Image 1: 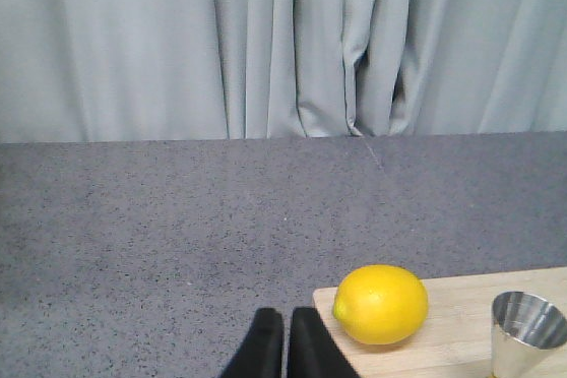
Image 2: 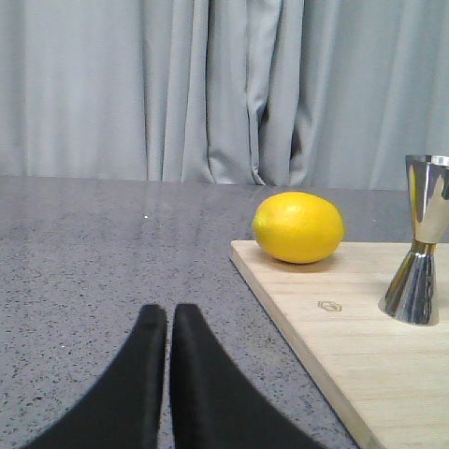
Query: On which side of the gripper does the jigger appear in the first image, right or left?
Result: right
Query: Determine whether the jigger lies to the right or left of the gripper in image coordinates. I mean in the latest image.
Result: right
